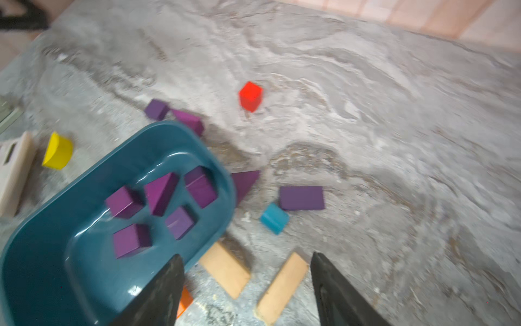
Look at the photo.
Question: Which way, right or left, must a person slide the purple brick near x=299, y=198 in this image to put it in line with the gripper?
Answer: Left

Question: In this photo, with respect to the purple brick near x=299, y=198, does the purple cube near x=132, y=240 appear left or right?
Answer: Left

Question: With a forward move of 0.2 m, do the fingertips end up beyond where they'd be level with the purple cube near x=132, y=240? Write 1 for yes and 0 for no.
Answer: 1

